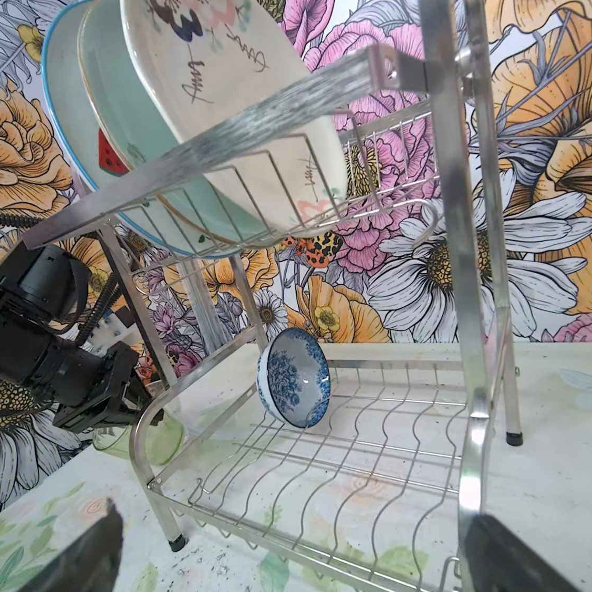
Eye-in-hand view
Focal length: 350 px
vertically in the picture, does the blue-and-white bowl @ column 292, row 375 go down or up to reach the dish rack @ column 355, row 493?
down
Does the dish rack @ column 355, row 493 have to be pushed rightward to align with the gripper, assuming the gripper remains in place?
no
gripper goes 80 cm forward, fingertips past the blue-and-white bowl @ column 292, row 375?
yes
